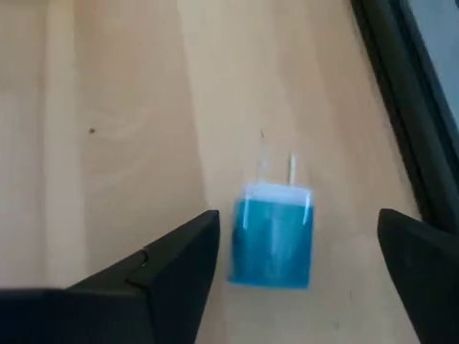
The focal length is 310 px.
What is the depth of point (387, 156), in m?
0.157
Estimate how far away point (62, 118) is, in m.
0.130
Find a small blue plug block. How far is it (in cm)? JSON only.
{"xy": [273, 242], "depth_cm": 10.2}
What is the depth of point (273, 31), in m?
0.165
